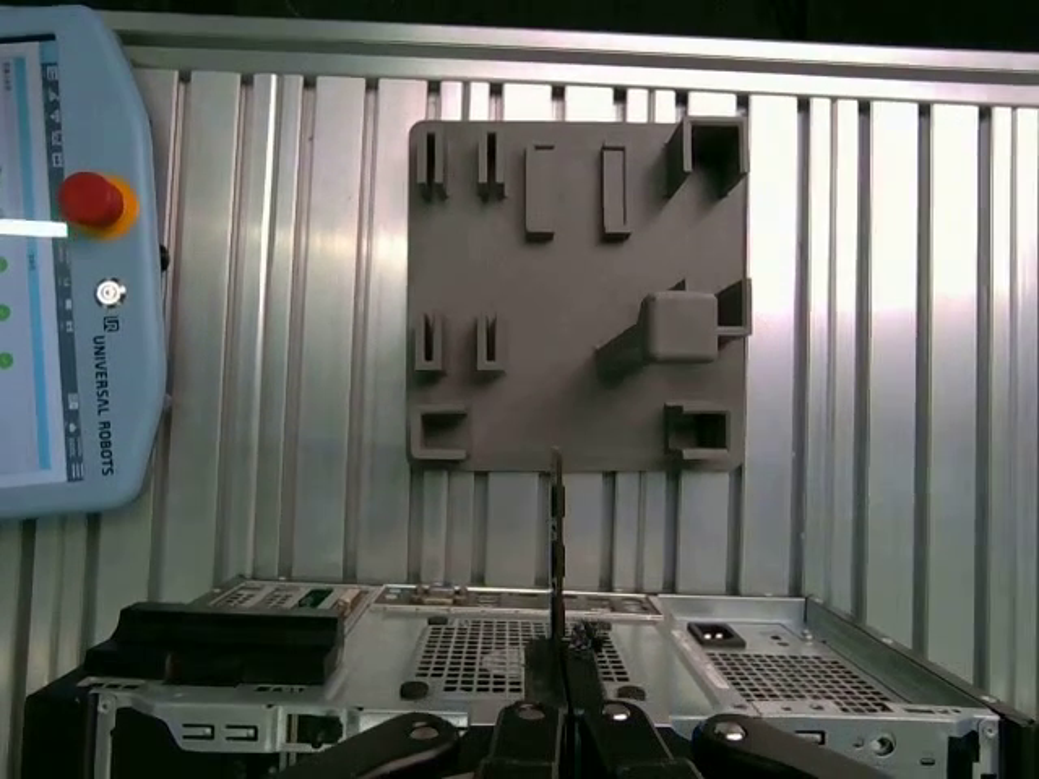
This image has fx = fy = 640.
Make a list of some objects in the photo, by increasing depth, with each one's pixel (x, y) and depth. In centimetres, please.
- silver metal computer chassis: [453, 654], 27.7 cm
- gray plastic fixture board: [582, 289], 39.5 cm

